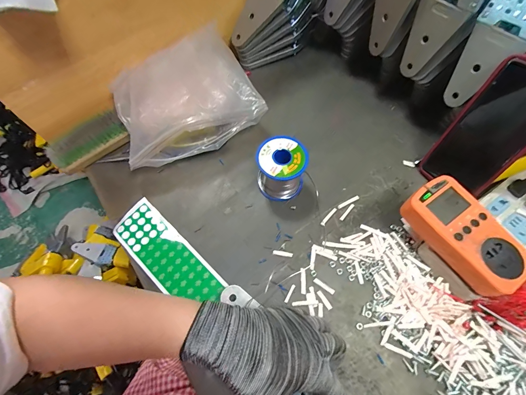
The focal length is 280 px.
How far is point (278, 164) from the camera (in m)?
0.349
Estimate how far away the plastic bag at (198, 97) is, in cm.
40.8
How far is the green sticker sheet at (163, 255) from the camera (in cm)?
35.8
